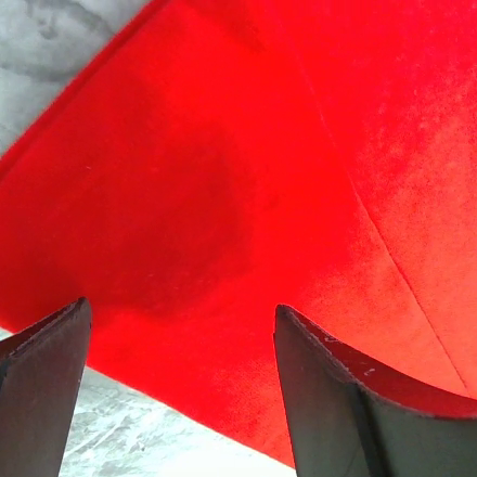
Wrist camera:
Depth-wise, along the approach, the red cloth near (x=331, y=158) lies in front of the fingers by 44 millimetres.
